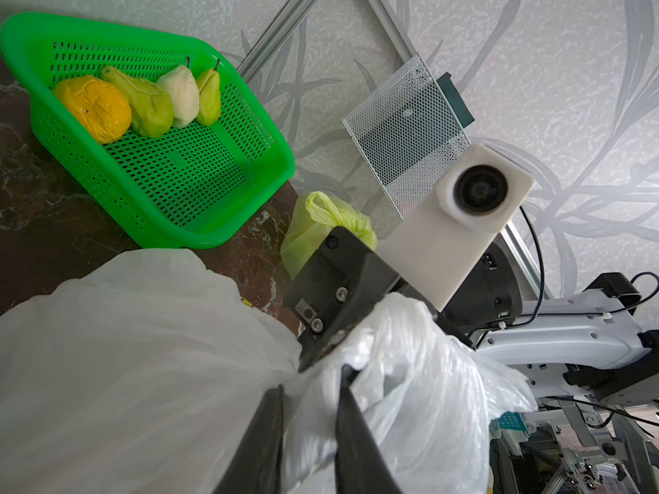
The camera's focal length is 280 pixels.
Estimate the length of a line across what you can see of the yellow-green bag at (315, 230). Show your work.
Physical span: about 16.4 cm
Opposite edges: (282, 242), (362, 214)
Apparent span = sqrt((362 - 282)^2 + (242 - 214)^2) = 85 px
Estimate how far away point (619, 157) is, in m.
0.54
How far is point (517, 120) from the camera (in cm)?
57.7
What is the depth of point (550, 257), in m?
0.63
